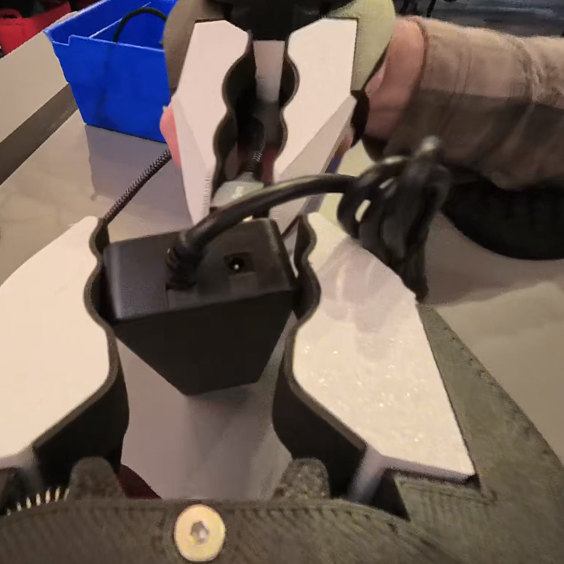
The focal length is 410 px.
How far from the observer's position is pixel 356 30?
159mm

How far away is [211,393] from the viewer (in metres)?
0.249

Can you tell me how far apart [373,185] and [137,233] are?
0.267 m

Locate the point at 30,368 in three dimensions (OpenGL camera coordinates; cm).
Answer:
(-4.7, -1.6, -6.8)

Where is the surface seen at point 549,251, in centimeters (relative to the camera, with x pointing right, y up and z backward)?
(18.9, 2.7, -35.0)

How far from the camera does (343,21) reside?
161 mm

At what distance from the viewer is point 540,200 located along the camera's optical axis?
365 mm

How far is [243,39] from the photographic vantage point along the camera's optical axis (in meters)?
0.156

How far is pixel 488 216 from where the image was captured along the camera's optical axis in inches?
13.92

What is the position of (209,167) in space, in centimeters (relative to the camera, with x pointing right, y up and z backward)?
(-2.6, 4.0, -13.2)

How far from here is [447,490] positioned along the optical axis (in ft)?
0.215

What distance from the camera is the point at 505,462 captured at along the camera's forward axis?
0.070 m

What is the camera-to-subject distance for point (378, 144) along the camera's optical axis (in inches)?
12.38
